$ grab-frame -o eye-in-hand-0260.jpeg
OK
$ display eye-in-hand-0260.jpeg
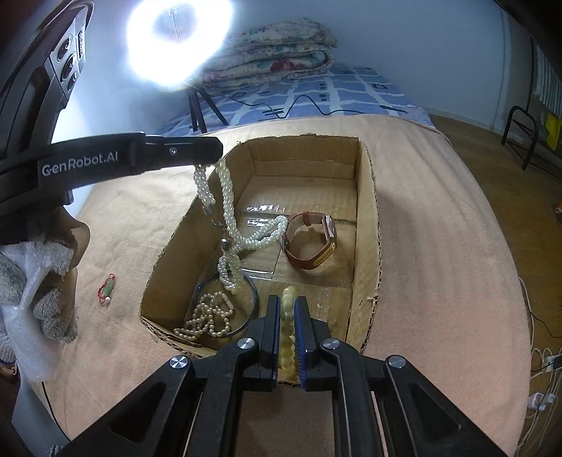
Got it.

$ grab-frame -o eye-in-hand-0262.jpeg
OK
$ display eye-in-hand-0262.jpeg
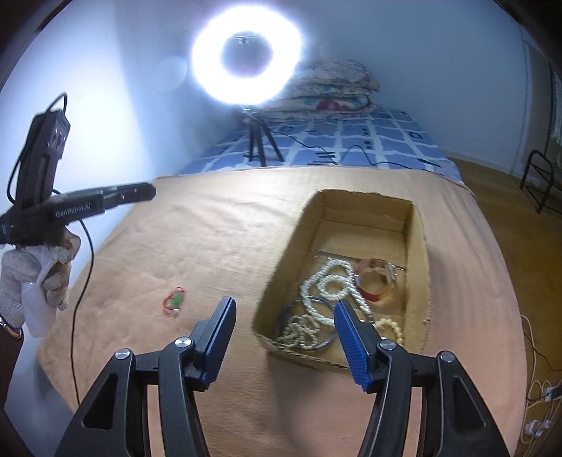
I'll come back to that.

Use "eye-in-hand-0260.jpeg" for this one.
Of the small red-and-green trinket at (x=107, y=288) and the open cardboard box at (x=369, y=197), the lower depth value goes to the open cardboard box.
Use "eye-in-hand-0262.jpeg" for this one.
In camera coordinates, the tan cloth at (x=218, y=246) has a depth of 38.9 cm.
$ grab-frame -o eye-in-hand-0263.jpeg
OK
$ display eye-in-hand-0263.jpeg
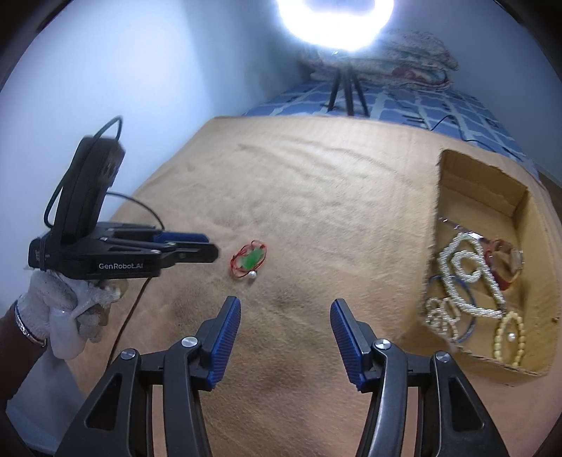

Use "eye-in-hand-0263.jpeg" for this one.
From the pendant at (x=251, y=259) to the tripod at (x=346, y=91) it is 45.6 cm.
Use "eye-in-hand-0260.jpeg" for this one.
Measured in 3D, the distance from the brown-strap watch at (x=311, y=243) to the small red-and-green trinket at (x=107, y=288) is 30.8 cm.
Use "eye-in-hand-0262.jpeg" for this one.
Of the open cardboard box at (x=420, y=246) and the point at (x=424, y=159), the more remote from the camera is the point at (x=424, y=159).
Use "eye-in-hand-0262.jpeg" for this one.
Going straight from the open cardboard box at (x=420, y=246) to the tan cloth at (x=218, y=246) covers 33.4 cm.
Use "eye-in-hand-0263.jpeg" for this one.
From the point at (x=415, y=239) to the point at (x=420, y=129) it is 33.2 cm.
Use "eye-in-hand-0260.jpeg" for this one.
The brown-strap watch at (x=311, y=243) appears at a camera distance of 22.7 cm.
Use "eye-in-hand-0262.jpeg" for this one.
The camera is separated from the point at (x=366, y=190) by 43.7 cm.
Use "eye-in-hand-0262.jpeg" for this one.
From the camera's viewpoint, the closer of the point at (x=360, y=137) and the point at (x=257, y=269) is the point at (x=257, y=269).
